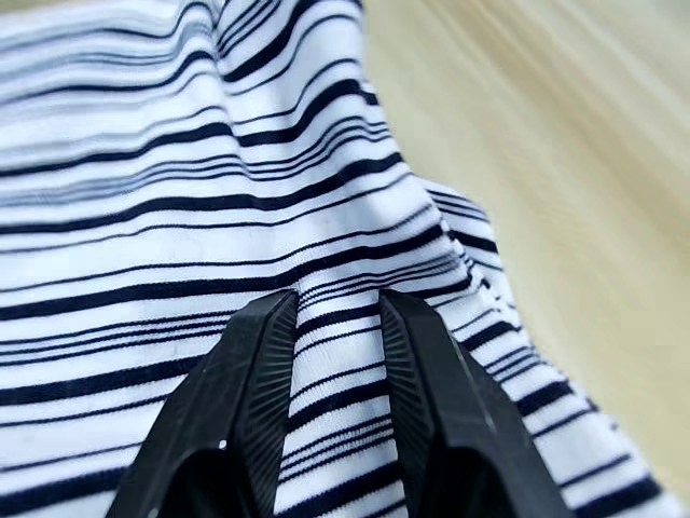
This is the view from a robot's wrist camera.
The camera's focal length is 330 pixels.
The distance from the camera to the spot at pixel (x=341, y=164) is 110 millimetres.
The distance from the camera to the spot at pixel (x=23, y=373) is 82 millimetres.
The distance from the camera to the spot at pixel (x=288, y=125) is 114 millimetres.
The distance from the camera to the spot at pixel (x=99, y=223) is 102 millimetres.
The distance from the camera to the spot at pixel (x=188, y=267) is 97 millimetres.
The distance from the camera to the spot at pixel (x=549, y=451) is 73 millimetres.
